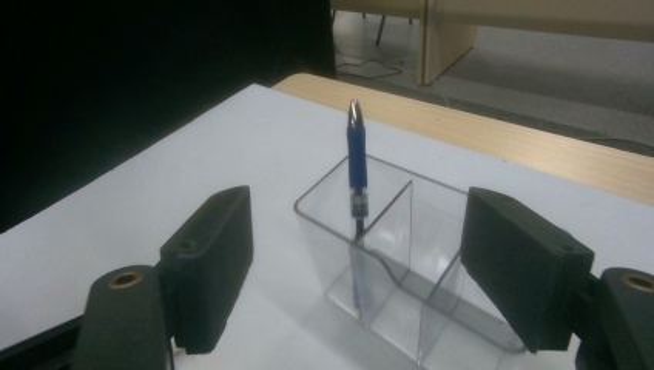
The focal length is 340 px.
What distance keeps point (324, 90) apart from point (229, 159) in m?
0.217

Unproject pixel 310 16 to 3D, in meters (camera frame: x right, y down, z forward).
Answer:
(-0.058, -0.626, 1.237)

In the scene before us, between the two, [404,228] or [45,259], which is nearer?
[404,228]

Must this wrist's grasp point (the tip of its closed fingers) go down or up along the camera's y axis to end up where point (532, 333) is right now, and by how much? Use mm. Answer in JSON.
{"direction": "down", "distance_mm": 26}

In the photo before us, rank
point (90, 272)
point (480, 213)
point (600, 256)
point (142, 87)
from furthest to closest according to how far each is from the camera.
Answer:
point (142, 87)
point (90, 272)
point (600, 256)
point (480, 213)

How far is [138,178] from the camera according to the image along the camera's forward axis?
41.0 cm

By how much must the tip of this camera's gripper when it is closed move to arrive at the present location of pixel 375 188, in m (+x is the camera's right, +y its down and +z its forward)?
(0.023, -0.004, 0.107)

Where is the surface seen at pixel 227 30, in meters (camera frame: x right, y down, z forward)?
(-0.297, -0.466, 1.003)

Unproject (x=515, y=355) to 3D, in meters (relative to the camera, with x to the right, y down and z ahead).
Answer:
(0.120, 0.108, 0.211)

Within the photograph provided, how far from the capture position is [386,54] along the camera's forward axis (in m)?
2.143

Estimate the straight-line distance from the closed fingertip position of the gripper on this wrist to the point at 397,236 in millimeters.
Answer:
109

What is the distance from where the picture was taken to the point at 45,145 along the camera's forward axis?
2.417 ft

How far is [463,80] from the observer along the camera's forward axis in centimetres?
179.5

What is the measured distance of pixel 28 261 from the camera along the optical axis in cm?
33.3

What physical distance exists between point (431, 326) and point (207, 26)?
1017 mm

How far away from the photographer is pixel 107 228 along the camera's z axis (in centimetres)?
35.1

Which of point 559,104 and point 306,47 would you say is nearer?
point 306,47

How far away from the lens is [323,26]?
1.299 metres

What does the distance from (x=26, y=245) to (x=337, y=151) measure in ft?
1.131

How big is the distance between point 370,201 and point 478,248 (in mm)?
133

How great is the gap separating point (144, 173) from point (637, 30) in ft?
5.456

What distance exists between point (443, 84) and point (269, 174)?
1.668m

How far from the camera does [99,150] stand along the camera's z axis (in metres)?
0.826

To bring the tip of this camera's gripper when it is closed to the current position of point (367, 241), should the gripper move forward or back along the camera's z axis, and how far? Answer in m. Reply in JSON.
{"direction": "forward", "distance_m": 0.069}

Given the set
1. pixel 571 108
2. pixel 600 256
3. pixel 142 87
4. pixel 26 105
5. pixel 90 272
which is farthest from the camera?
pixel 571 108

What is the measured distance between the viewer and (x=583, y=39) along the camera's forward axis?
196.9cm

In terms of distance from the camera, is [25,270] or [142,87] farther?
[142,87]
